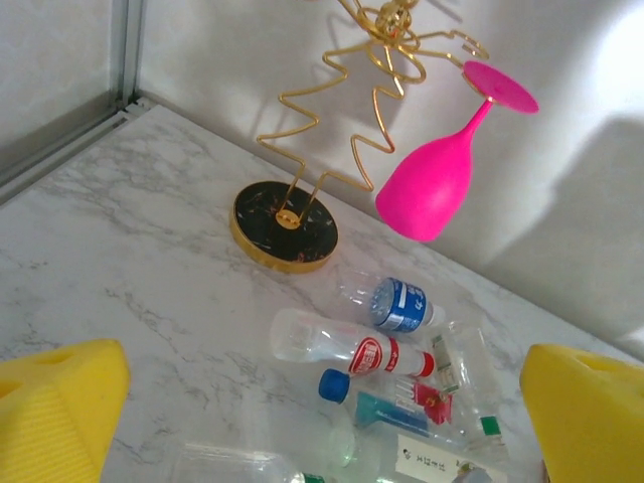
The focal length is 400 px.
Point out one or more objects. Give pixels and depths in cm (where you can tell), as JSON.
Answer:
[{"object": "clear blue-labelled bottle", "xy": [397, 305]}, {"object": "red-labelled bottle", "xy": [374, 354], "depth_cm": 42.8}, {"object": "hot-pink wine glass", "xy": [433, 186]}, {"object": "gold wire rack", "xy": [285, 223]}]

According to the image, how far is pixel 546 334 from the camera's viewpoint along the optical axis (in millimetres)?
651

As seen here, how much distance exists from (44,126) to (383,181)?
495 mm

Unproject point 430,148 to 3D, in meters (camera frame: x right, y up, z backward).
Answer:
(0.109, 0.091, -0.391)

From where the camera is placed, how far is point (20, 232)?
406mm

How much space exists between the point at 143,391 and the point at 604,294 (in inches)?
28.59

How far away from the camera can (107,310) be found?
0.391 metres

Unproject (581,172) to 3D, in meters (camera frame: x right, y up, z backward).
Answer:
(0.367, 0.095, -0.549)

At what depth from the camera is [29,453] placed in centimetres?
6.6

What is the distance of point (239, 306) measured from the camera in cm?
45.5

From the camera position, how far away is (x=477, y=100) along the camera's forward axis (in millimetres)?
523

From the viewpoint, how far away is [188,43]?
579 mm

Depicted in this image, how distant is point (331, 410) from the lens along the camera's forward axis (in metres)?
0.418

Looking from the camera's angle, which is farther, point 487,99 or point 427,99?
point 427,99

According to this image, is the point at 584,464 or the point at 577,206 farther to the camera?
the point at 577,206

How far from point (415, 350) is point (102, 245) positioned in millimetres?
382

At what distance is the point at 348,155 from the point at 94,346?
0.574 metres

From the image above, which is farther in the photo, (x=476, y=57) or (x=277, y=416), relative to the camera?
(x=476, y=57)
